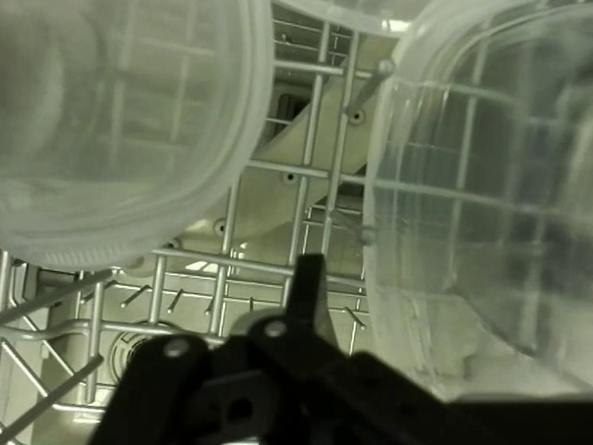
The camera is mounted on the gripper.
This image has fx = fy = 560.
depth gap the spot at pixel [148, 251] vs the larger frosted container at [113, 103] (mm): 21
the spot at pixel [552, 440] vs the spot at pixel [237, 347] closest: spot at pixel [552, 440]
the spot at pixel [244, 436] z distance from camera (mm): 118
